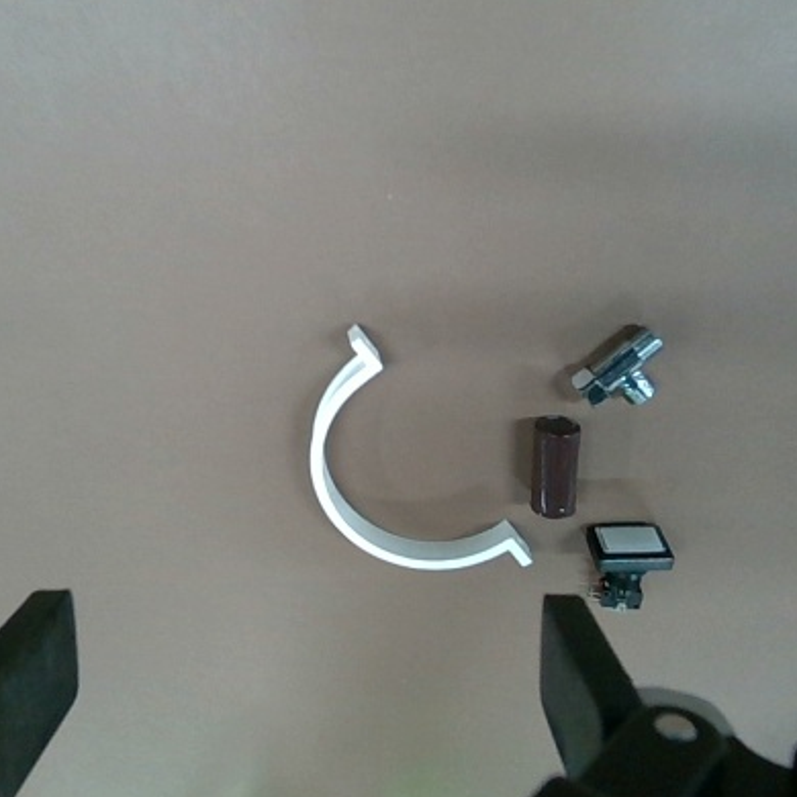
Find the white curved clamp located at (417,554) in the image. Is the brown cylinder to the right or left of it?
=> right
Looking at the picture, is the white curved clamp down or up from the brown cylinder? Just say which.
=> down
